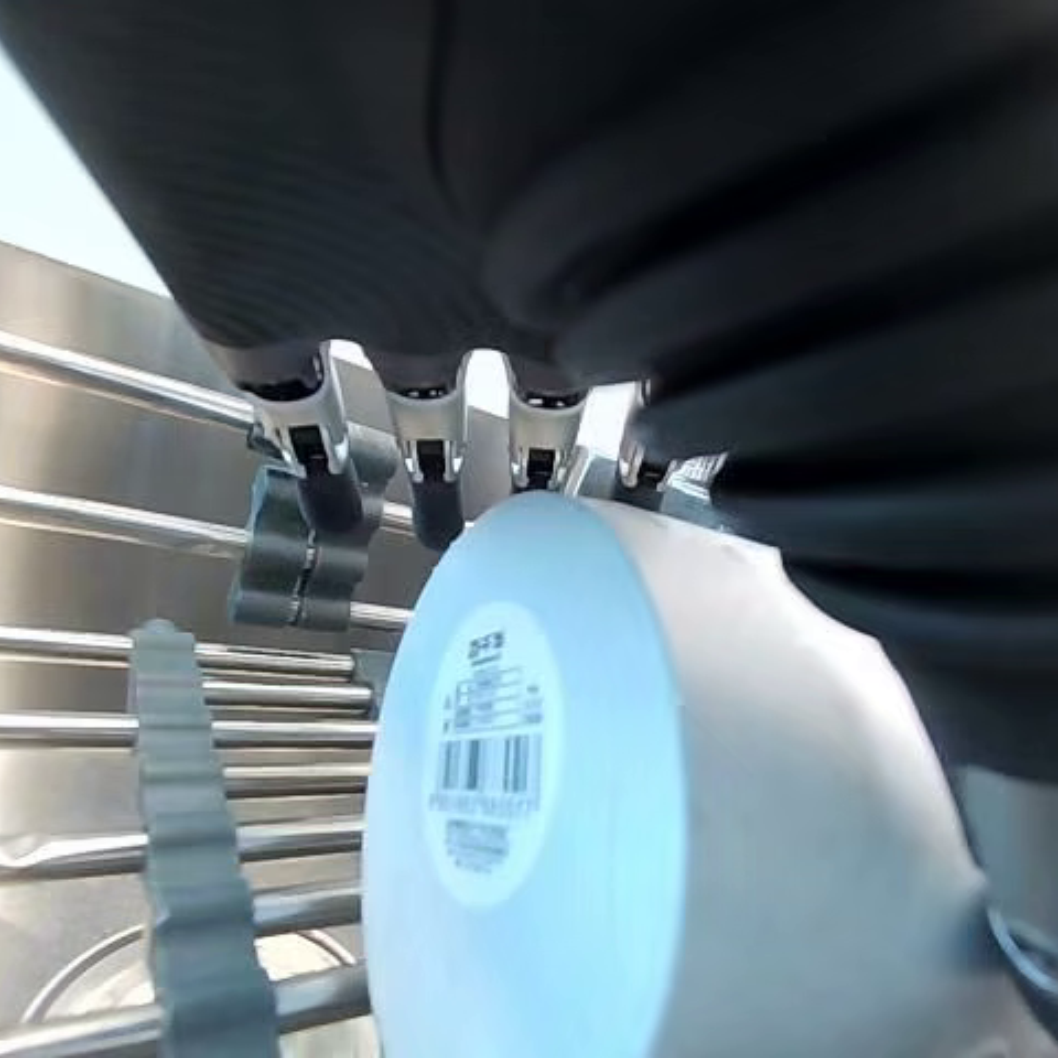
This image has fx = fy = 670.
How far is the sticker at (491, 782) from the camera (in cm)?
9.1
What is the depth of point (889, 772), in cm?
7.7
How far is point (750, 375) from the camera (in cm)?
6.0
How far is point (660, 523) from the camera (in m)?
0.091
